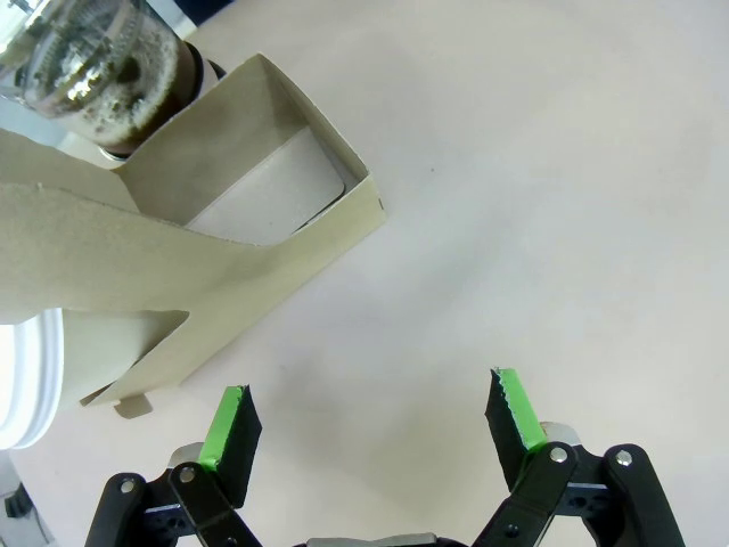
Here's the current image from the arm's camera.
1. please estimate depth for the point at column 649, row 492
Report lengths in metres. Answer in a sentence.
The z-distance from the camera to the point at column 649, row 492 is 0.068 m.
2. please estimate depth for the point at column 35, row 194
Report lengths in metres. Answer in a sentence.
The z-distance from the camera to the point at column 35, row 194 is 0.079 m.
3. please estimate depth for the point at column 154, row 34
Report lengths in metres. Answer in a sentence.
The z-distance from the camera to the point at column 154, row 34 is 0.177 m.
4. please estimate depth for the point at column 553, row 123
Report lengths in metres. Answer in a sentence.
The z-distance from the camera to the point at column 553, row 123 is 0.236 m.
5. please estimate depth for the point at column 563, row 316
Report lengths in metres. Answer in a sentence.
The z-distance from the camera to the point at column 563, row 316 is 0.225 m.
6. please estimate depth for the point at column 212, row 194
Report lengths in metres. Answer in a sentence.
The z-distance from the camera to the point at column 212, row 194 is 0.253 m.
